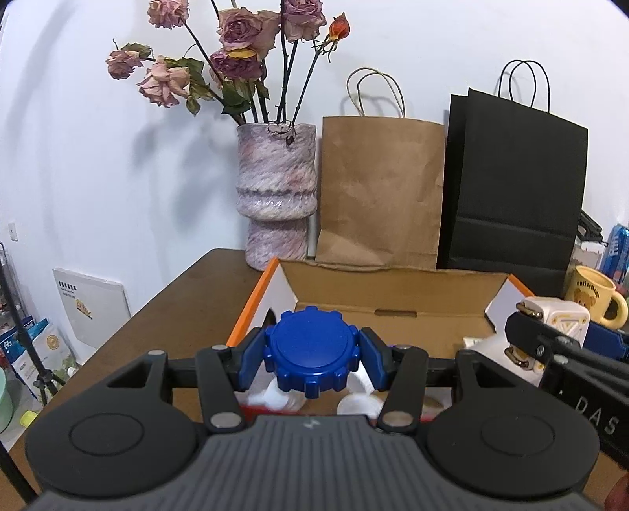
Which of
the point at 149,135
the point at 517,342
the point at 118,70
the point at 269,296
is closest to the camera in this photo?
the point at 517,342

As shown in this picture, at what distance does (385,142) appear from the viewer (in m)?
0.424

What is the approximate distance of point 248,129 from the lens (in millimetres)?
387

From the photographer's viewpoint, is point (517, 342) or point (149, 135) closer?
point (517, 342)

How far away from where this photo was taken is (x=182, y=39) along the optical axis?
1.428 ft

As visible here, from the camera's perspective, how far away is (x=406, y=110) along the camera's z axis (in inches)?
17.55

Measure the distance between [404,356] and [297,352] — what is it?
56 mm

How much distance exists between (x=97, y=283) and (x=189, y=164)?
1.713ft

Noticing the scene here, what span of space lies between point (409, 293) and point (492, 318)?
130 mm

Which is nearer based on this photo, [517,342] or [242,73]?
[517,342]

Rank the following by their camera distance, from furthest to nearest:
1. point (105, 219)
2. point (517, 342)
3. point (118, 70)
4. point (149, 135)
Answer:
point (105, 219) → point (149, 135) → point (118, 70) → point (517, 342)

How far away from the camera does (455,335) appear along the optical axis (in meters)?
0.334

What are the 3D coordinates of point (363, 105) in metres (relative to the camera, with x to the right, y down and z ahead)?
(0.088, -0.273, 0.456)

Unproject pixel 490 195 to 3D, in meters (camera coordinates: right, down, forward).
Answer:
(0.267, -0.100, 0.375)

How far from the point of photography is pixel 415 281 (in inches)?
14.18

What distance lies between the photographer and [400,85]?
0.429 metres

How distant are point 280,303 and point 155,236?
0.470 m

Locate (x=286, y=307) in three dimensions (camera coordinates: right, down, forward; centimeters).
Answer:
(-3.1, 5.4, 34.3)

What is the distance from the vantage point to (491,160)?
357 millimetres

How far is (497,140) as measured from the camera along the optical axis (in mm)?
345

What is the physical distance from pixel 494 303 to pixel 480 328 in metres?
0.046

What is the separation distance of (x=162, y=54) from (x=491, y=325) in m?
0.795

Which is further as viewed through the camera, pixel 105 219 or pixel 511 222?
pixel 105 219
